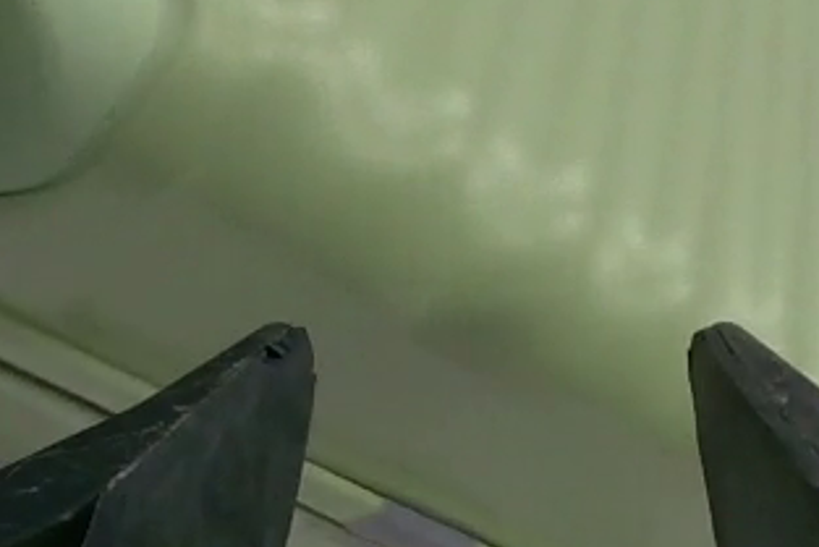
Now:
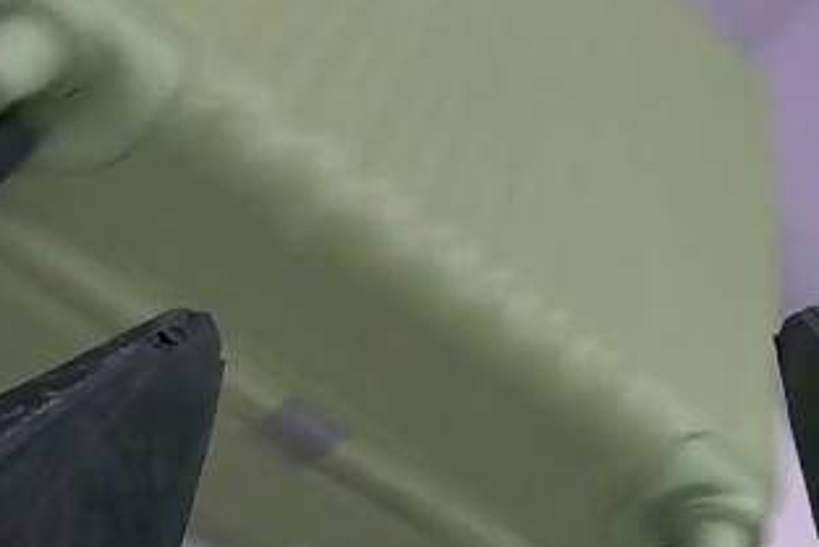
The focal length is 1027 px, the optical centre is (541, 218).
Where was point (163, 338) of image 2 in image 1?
on the gripper
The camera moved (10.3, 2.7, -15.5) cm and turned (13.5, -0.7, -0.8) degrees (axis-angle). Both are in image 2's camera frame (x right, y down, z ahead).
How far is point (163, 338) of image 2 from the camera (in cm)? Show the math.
Same point in image 1: it moves with the camera, so can't triangulate
Estimated depth: about 13.2 cm
